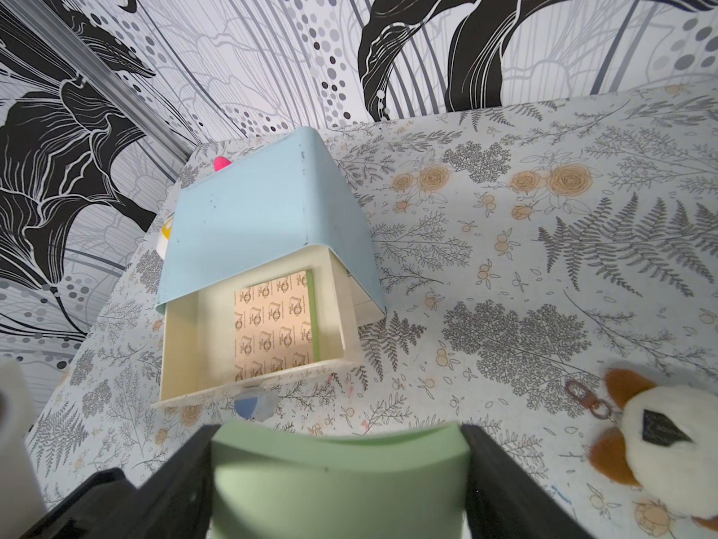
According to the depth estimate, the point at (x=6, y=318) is 50.4 cm from the camera.
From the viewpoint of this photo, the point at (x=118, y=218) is 64.2 cm away.
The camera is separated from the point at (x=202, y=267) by 25.0 cm.
